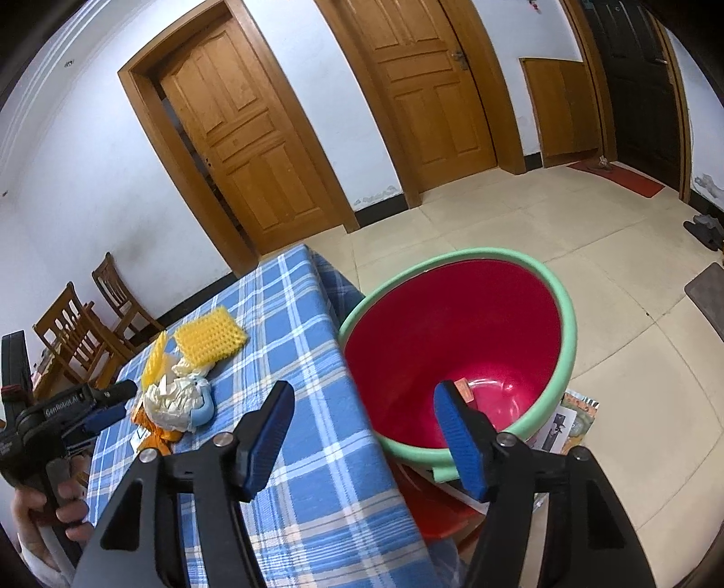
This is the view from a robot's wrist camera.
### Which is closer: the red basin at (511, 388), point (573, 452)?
point (573, 452)

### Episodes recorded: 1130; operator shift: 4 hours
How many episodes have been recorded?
1130 episodes

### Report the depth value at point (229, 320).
31.8 centimetres

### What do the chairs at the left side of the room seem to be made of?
They seem to be made of brown wood.

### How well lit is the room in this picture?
Fairly bright and even, with darkened corners

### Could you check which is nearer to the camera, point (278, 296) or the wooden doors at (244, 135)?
point (278, 296)

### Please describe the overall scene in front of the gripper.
A table with a blue and white plaid cloth stands in a room with white walls and pale floor tiles, with a few objects piled on it, including a yellow bumpy piece. Beside it is a big round basin, red inside with a light green rim. Wooden doors and a dark door are in the background, and a hand holding part of the gripper shows at the left edge.

